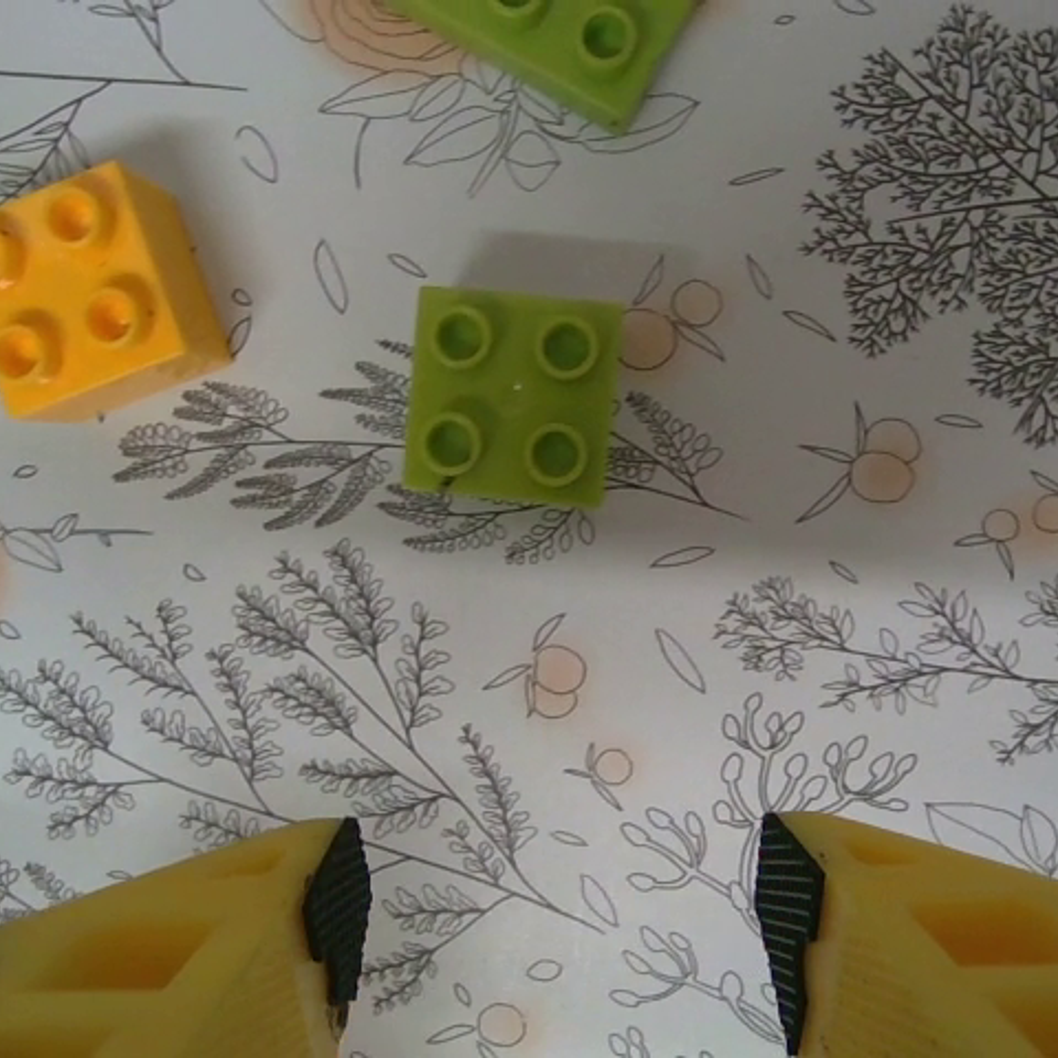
**Question:** If this photo were printed on clear film and viewed from the back, would the orange brick at (78, 281) be on the right or left of the small lime-green lego brick at (594, 54)?
**Answer:** Right

**Question:** Interpolating halfway from the smaller lime-green brick at (514, 369) toward the orange brick at (78, 281), is the new point to the left or right of where you started?
**Answer:** Left

**Question:** If you scatter-plot the objects' pixel coordinates on matplotlib's default y-up axes without inverting them, which of the small lime-green lego brick at (594, 54) or the smaller lime-green brick at (514, 369) is plotted lower?
**Answer:** The small lime-green lego brick

**Question:** Working up from the photo's lower edge, would the small lime-green lego brick at (594, 54) be met sooner than the smaller lime-green brick at (514, 369)?
**Answer:** No

